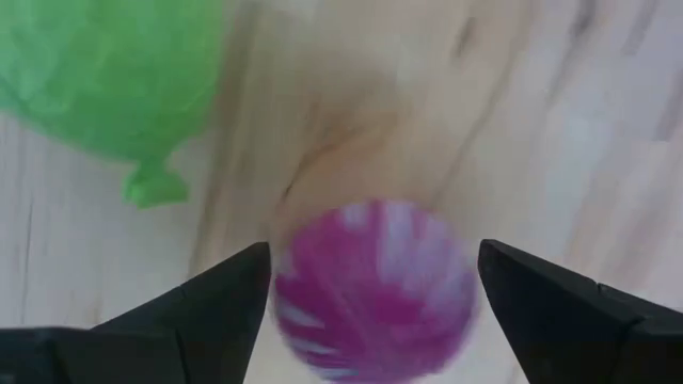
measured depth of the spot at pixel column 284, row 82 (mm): 102
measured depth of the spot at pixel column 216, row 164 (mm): 105
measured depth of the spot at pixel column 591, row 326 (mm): 64
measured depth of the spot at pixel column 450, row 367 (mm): 137
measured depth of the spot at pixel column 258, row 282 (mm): 93
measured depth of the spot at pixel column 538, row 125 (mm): 116
